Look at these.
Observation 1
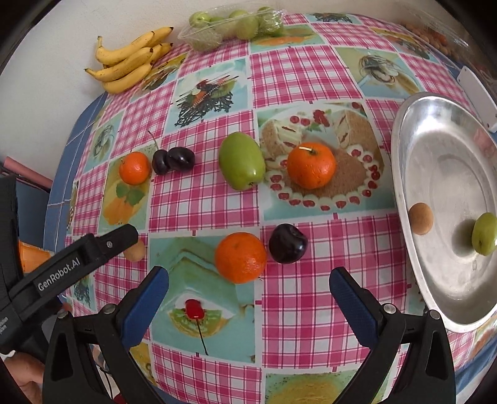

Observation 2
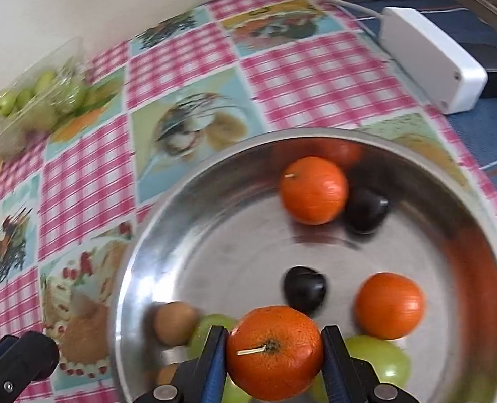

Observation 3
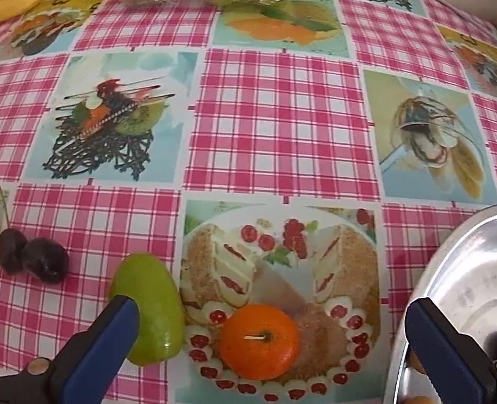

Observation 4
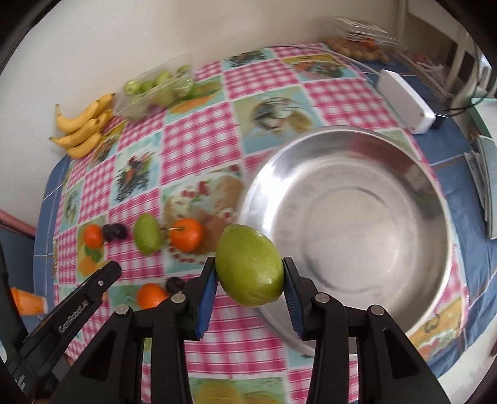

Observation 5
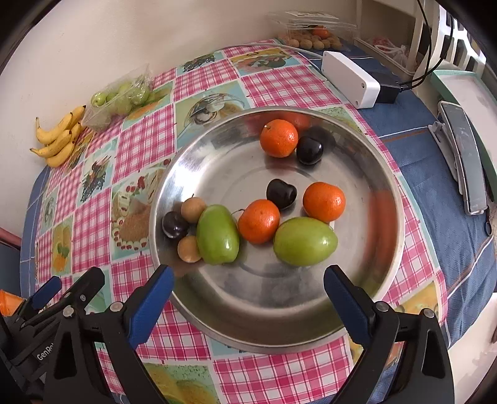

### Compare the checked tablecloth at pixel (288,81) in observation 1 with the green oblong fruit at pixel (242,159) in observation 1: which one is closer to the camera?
the green oblong fruit

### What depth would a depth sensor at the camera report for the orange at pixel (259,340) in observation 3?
130 millimeters

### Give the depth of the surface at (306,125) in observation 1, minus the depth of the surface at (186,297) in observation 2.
-30 millimeters

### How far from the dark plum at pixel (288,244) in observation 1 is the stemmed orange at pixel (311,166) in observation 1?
55 millimeters

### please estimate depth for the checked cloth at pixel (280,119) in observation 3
212 millimeters

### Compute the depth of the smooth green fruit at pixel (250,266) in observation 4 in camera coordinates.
98 millimeters

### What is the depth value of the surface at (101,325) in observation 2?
198 millimeters

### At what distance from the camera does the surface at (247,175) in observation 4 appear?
220 millimeters

